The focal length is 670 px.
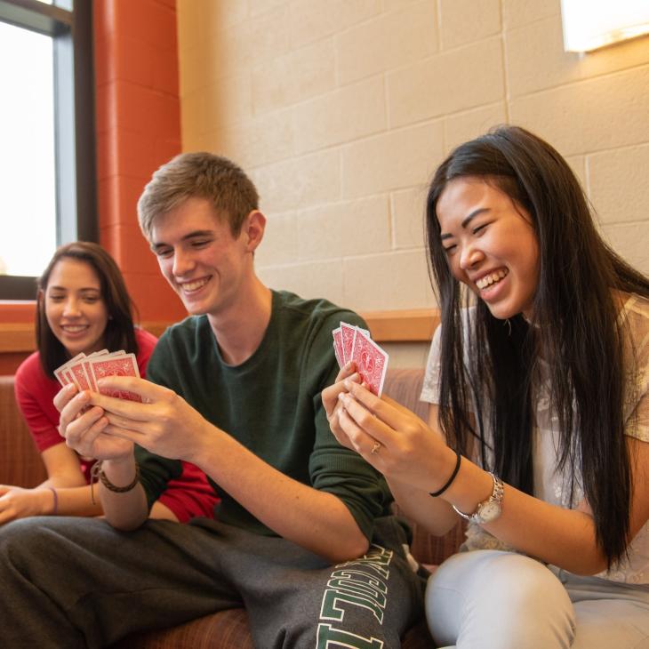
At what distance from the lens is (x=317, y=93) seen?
2678 millimetres

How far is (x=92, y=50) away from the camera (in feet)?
10.1

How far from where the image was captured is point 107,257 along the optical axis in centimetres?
213

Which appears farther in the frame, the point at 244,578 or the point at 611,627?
the point at 244,578

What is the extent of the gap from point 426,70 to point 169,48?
143 cm

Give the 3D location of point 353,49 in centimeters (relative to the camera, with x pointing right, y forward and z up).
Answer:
(11, 255, 104)

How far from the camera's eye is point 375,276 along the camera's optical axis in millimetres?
2512

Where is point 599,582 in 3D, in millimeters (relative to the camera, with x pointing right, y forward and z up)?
(502, 1229, -471)

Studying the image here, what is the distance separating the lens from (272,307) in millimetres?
1619

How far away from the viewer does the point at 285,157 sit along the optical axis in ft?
9.14

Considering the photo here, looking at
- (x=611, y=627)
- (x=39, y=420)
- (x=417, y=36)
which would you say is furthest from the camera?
(x=417, y=36)

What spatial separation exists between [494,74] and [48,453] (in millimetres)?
1804

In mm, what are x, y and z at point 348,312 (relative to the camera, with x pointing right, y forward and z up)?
(57, 1567, 28)

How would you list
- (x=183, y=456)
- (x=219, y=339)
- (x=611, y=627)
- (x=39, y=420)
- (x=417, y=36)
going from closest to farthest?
(x=611, y=627), (x=183, y=456), (x=219, y=339), (x=39, y=420), (x=417, y=36)

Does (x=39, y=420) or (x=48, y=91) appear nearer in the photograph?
(x=39, y=420)

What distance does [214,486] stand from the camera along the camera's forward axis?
5.44ft

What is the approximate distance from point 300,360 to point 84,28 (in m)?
2.32

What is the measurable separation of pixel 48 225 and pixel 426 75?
1.79 meters

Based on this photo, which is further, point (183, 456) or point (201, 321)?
point (201, 321)

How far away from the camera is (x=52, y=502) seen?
1.73 m

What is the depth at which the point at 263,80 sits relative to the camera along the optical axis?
9.43ft

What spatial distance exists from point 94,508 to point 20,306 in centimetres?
119

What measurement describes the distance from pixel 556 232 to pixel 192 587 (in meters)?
1.04
